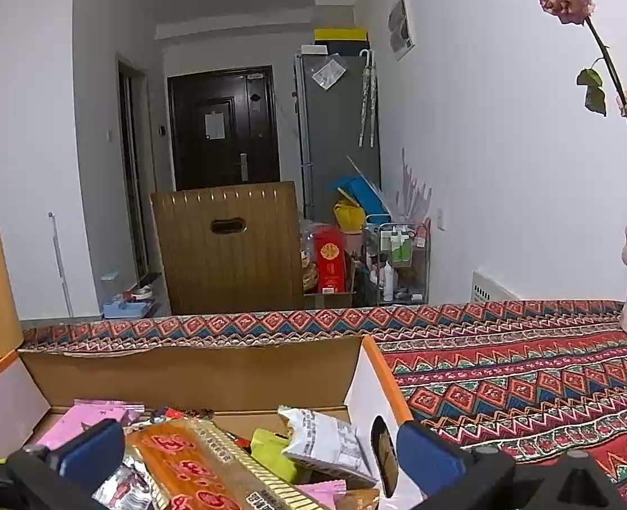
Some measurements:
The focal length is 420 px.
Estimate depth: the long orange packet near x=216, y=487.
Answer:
18.2 cm
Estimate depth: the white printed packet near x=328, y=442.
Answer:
24.1 cm
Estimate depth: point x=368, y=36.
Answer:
286.1 cm
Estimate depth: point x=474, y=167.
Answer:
143.1 cm
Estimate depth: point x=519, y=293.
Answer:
114.6 cm
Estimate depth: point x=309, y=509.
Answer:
17.4 cm
